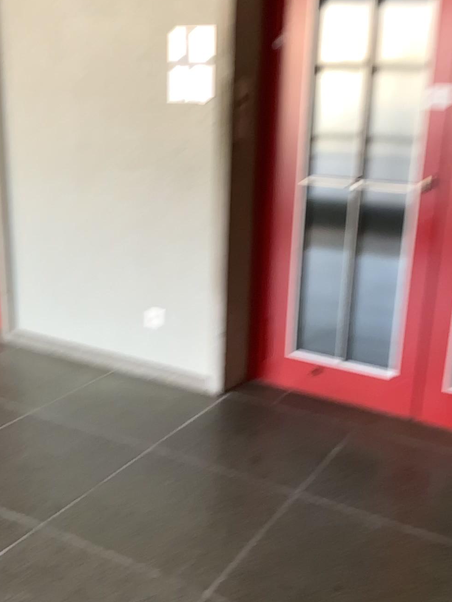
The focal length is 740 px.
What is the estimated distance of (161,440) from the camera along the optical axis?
10.4ft

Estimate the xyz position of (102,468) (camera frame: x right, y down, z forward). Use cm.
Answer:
(-49, 67, 292)

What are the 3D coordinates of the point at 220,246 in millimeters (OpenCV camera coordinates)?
(-26, -260, 3567)

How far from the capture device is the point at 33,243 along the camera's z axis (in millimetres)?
4160

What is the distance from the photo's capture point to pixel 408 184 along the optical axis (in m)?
3.26

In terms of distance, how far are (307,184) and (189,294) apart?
792mm

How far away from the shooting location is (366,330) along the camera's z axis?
353 cm

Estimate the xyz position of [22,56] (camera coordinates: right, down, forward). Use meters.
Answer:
(-1.06, -1.28, 3.89)

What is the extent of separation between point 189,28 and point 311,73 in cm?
58

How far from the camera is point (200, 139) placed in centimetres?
347

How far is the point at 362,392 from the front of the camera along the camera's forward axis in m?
3.61

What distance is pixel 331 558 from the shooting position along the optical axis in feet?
7.93

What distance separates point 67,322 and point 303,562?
7.31 feet

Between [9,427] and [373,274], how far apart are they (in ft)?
5.86

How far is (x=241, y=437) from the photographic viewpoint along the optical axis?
3225mm

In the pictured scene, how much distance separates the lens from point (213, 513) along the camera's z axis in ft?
8.67

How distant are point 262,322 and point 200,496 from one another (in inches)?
48.9

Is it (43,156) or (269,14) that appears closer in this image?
(269,14)

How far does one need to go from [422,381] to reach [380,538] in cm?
109
